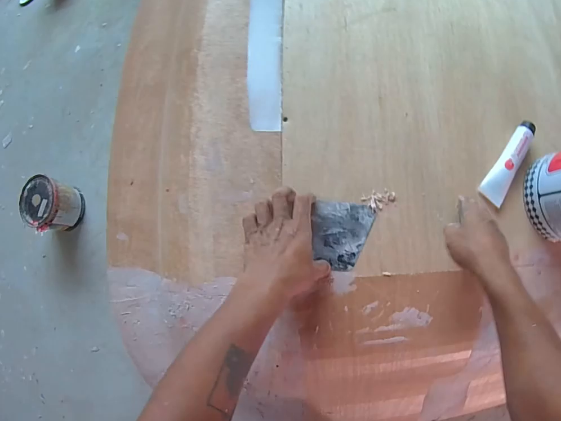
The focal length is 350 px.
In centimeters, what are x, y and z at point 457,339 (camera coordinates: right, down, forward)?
(28.4, 20.8, 48.1)

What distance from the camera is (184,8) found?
61.6 centimetres

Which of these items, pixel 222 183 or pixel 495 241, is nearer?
pixel 495 241

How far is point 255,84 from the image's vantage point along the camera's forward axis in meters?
0.517

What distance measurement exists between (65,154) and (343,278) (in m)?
1.140

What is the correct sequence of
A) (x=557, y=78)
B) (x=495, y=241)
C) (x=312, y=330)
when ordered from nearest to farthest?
(x=495, y=241) → (x=312, y=330) → (x=557, y=78)

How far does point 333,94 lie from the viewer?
0.517 meters

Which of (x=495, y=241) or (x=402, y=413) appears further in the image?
(x=402, y=413)

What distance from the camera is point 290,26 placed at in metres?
0.530

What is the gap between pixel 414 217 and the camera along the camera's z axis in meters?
0.495

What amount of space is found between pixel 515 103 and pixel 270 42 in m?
0.469

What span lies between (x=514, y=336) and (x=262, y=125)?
43.5cm

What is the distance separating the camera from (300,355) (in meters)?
0.469

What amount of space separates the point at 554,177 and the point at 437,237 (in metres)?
0.230

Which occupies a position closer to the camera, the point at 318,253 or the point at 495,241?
the point at 495,241

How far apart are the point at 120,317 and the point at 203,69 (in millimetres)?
509

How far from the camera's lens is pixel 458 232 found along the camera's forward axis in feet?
1.261

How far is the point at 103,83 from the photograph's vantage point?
3.790 ft

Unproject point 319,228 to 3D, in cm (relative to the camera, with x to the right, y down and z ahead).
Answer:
(5.5, 2.5, 49.1)

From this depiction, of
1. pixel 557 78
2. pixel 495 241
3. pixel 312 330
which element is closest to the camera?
pixel 495 241

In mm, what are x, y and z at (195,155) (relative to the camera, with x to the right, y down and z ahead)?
(-128, -83, 506)

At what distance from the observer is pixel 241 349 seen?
0.303m

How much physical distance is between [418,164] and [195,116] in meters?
0.354
